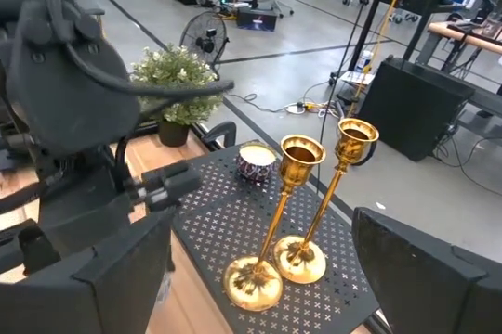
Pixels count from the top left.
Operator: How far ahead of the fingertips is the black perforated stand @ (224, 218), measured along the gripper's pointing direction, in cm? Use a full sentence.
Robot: Along where the gripper points, the separation between its tips and the black perforated stand @ (224, 218) is 26.1 cm.
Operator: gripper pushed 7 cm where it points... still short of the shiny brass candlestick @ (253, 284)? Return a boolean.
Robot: true
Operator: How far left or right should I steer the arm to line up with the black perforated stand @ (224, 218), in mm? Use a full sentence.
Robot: I need to move sideways to line up with the black perforated stand @ (224, 218), and the move is 26 mm to the left.
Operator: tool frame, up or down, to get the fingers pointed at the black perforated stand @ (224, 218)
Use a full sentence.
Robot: For pointing at the black perforated stand @ (224, 218), the required vertical shift in the tool frame is down.
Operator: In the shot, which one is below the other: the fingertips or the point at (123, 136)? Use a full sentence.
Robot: The fingertips appear below the point at (123, 136) in the shot.
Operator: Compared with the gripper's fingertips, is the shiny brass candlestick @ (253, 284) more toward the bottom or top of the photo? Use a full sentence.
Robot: The shiny brass candlestick @ (253, 284) is nearer the bottom of the photo than the gripper's fingertips.
